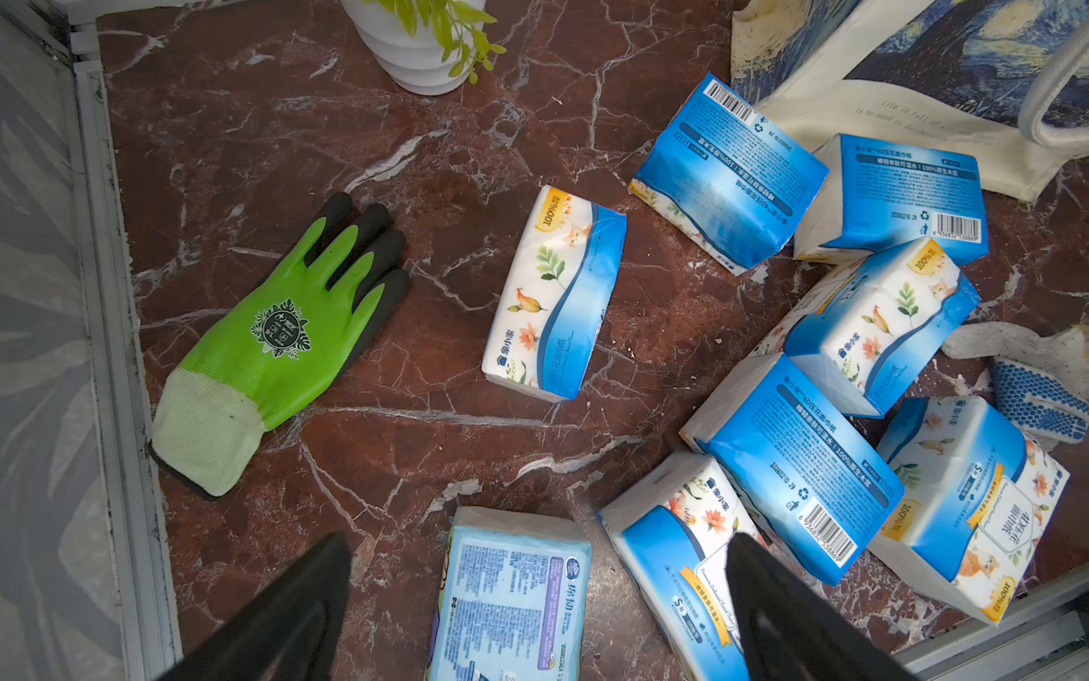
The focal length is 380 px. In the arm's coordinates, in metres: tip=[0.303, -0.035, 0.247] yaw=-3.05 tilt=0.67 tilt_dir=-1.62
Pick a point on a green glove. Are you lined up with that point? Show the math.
Green glove: at (266, 360)
Where the gripper would land if lowered straight down: (512, 459)
Gap right in the picture ≈ -0.194 m
Gap up in the picture ≈ 0.076 m
Picture right, in the arm's axes = (cos(yaw), sin(yaw)) = (cos(-3.05), sin(-3.05)) = (-0.996, -0.091)
Picture up, in the arm's axes = (-sin(yaw), cos(yaw)) = (0.091, -0.996)
Move = gap right · picture right + gap up · picture up = -0.194 · (-0.996, -0.091) + 0.076 · (0.091, -0.996) = (0.200, -0.058) m
Target = tip + move = (0.303, -0.035) + (0.200, -0.058) = (0.503, -0.093) m
Distance to move = √(0.200² + (-0.058)²) = 0.208 m
Lined up (within 0.02 m)? 0.208 ≥ 0.02, so no
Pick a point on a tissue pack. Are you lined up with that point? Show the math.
Tissue pack: at (727, 178)
Where the gripper would land if lowered straight down: (512, 459)
Gap right in the picture ≈ 0.169 m
Gap up in the picture ≈ 0.207 m
Picture right, in the arm's axes = (cos(yaw), sin(yaw)) = (cos(-3.05), sin(-3.05)) = (-0.996, -0.091)
Picture up, in the arm's axes = (-sin(yaw), cos(yaw)) = (0.091, -0.996)
Move = gap right · picture right + gap up · picture up = 0.169 · (-0.996, -0.091) + 0.207 · (0.091, -0.996) = (-0.149, -0.222) m
Target = tip + move = (0.303, -0.035) + (-0.149, -0.222) = (0.154, -0.257) m
Distance to move = √((-0.149)² + (-0.222)²) = 0.267 m
Lined up (within 0.02 m)? 0.267 ≥ 0.02, so no
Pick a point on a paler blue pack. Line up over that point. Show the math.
Paler blue pack: at (902, 192)
Where the gripper would land if lowered straight down: (512, 459)
Gap right in the picture ≈ 0.323 m
Gap up in the picture ≈ 0.204 m
Picture right, in the arm's axes = (cos(yaw), sin(yaw)) = (cos(-3.05), sin(-3.05)) = (-0.996, -0.091)
Picture up, in the arm's axes = (-sin(yaw), cos(yaw)) = (0.091, -0.996)
Move = gap right · picture right + gap up · picture up = 0.323 · (-0.996, -0.091) + 0.204 · (0.091, -0.996) = (-0.303, -0.233) m
Target = tip + move = (0.303, -0.035) + (-0.303, -0.233) = (0.000, -0.268) m
Distance to move = √((-0.303)² + (-0.233)²) = 0.382 m
Lined up before the move (within 0.02 m)? 0.382 ≥ 0.02, so no
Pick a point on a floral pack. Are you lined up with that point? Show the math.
Floral pack: at (868, 327)
Where the gripper would land if lowered straight down: (512, 459)
Gap right in the picture ≈ 0.257 m
Gap up in the picture ≈ 0.091 m
Picture right, in the arm's axes = (cos(yaw), sin(yaw)) = (cos(-3.05), sin(-3.05)) = (-0.996, -0.091)
Picture up, in the arm's axes = (-sin(yaw), cos(yaw)) = (0.091, -0.996)
Move = gap right · picture right + gap up · picture up = 0.257 · (-0.996, -0.091) + 0.091 · (0.091, -0.996) = (-0.248, -0.114) m
Target = tip + move = (0.303, -0.035) + (-0.248, -0.114) = (0.055, -0.149) m
Distance to move = √((-0.248)² + (-0.114)²) = 0.273 m
Lined up (within 0.02 m)? 0.273 ≥ 0.02, so no
